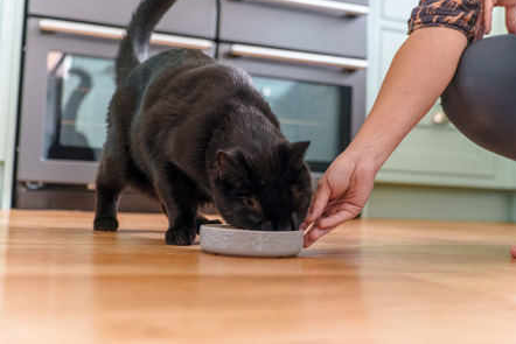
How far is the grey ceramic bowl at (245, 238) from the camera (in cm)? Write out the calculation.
Opposite edges: (199, 237), (303, 246)
Physical span ~ 17.9 cm
Apparent span = sqrt((303 - 199)**2 + (246 - 237)**2) = 104 px
Focal length ~ 600 px
Distance from the camera = focal length * physical span / apparent span = 600 * 17.9 / 104 = 103.3 cm
